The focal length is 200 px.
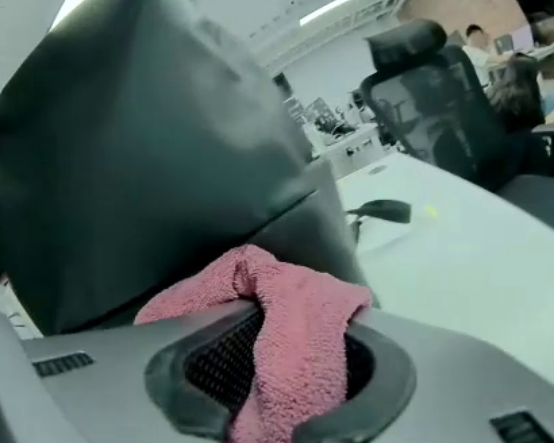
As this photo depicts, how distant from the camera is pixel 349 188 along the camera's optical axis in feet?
1.857

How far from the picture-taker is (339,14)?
2.659 meters

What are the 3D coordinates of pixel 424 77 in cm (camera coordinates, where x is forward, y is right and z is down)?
(49.7, 50.6, -47.6)

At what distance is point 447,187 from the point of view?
0.300 metres

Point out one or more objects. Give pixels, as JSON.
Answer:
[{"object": "pink cloth", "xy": [289, 347]}]

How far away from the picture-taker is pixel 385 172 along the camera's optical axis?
1.675 feet

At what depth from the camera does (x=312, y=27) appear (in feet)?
9.620

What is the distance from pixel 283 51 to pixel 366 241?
15.254ft

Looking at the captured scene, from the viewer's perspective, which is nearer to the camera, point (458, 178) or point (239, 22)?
point (458, 178)

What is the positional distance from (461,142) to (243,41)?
3.855 meters

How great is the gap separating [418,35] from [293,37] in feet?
13.272

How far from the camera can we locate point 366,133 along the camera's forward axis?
58.93 inches

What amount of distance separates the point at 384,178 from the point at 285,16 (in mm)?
3796

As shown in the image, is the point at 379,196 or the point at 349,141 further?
the point at 349,141

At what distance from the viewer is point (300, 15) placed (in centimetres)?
236.1

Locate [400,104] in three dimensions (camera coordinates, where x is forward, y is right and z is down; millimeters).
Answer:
(526, 397, -366)

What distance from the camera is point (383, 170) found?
0.526m
